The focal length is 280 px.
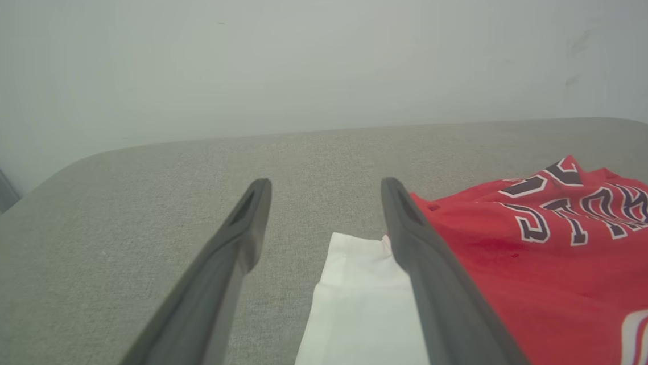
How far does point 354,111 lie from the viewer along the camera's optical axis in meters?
0.666

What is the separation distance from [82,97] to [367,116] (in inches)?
25.10

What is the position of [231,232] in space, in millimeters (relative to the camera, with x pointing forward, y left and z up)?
(81, 26, -14)

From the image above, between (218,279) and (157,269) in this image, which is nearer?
(218,279)

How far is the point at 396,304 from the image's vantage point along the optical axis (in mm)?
208

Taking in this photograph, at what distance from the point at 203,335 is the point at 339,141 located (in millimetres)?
379

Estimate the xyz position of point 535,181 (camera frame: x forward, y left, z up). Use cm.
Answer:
(24.8, -19.8, 0.0)

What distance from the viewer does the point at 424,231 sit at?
0.077m

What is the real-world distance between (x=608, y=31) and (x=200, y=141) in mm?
975

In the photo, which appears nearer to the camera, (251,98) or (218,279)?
(218,279)

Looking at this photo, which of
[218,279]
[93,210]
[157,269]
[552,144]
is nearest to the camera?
[218,279]

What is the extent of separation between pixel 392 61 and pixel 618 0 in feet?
1.870

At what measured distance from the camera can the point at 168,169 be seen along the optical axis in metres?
0.384

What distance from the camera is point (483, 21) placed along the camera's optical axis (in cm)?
57.5

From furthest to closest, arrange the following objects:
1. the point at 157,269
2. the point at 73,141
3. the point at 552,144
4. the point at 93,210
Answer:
the point at 73,141 → the point at 552,144 → the point at 93,210 → the point at 157,269

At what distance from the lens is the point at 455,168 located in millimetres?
343

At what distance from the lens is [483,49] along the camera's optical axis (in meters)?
0.609

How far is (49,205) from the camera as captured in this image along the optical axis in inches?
13.44

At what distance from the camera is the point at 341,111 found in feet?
2.174

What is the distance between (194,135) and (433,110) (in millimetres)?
588

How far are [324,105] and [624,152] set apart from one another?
0.541 m

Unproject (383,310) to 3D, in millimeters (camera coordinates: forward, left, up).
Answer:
(205, -44, -93)

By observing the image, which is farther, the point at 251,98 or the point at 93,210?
the point at 251,98
